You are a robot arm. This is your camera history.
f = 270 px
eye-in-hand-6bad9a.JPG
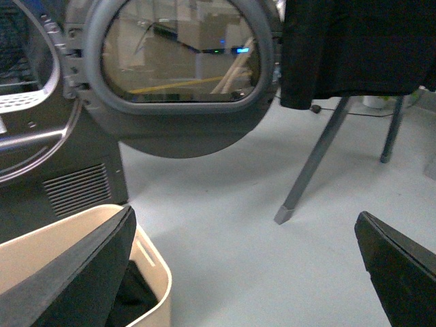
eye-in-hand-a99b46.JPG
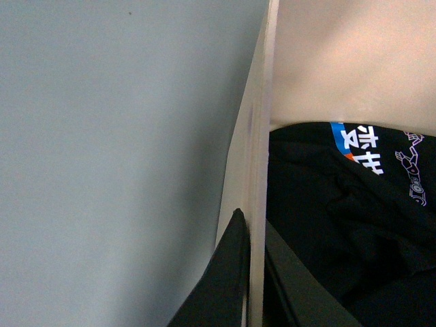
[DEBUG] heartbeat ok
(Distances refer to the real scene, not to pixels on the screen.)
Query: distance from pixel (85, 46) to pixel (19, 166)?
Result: Straight line: 16.8 cm.
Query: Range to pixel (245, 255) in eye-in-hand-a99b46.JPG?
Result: Its depth is about 7.4 cm.
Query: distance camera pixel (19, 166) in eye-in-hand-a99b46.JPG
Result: 31.8 cm, roughly.
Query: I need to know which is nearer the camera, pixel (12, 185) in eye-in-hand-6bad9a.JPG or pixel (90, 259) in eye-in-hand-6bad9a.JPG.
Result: It looks like pixel (90, 259) in eye-in-hand-6bad9a.JPG is nearer.
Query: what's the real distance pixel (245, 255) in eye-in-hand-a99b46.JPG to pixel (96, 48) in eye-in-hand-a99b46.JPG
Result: Roughly 35.7 cm in a straight line.
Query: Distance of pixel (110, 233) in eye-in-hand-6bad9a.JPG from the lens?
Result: That's 8.2 cm.
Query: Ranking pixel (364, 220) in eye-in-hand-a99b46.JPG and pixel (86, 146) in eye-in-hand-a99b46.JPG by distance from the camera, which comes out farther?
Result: The more distant is pixel (86, 146) in eye-in-hand-a99b46.JPG.
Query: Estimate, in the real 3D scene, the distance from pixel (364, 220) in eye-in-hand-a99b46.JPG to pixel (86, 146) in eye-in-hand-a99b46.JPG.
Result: About 31.5 cm apart.
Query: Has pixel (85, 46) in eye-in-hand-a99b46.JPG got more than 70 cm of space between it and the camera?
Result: no
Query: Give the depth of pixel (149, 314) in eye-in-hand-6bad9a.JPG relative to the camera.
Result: About 39.6 cm from the camera.
